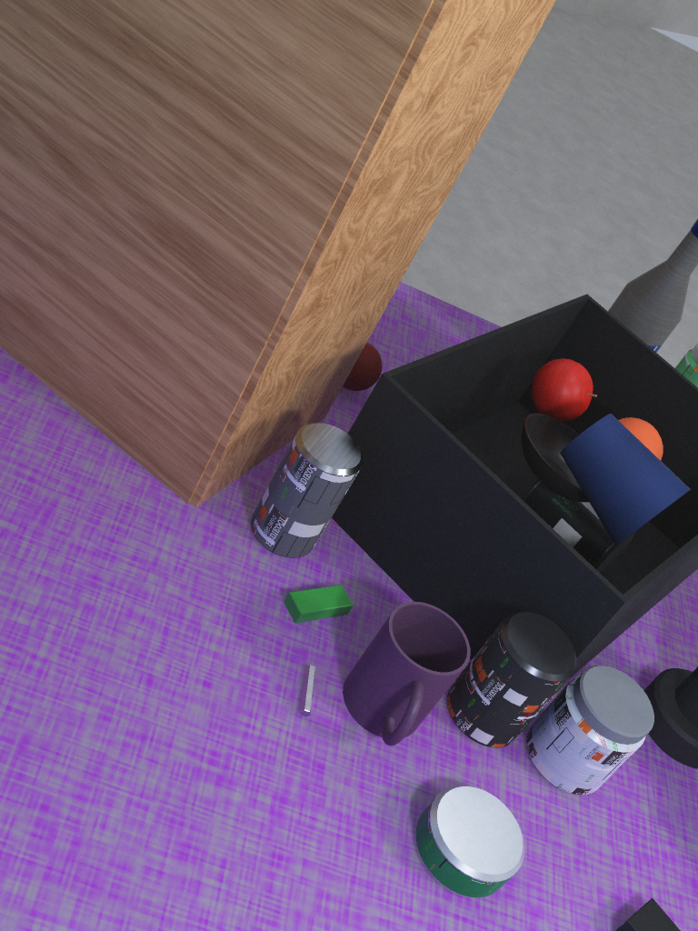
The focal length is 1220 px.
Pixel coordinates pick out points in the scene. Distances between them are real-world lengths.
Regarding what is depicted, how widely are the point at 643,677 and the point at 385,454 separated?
36.2cm

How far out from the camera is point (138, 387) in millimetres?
1123

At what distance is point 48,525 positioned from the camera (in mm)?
1060

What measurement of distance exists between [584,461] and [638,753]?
283 mm

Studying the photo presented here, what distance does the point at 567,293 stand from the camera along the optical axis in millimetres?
3220

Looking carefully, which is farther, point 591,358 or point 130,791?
point 591,358

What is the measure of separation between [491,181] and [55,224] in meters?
2.588

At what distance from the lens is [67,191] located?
1073 millimetres

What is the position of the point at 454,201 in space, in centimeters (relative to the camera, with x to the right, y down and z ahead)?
(28.8, -71.8, 332.8)

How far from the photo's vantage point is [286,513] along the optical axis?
111.5cm

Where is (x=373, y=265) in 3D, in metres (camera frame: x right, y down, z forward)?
(0.023, -0.181, 1.107)

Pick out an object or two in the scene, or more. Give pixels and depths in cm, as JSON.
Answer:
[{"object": "jar", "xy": [590, 729], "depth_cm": 104.4}]

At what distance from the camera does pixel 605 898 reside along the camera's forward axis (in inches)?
40.37

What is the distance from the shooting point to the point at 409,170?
3.321 feet

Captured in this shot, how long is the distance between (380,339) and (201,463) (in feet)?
1.432

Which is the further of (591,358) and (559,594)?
(591,358)

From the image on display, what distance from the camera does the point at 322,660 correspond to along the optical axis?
108.2 centimetres

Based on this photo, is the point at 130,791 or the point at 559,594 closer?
the point at 130,791
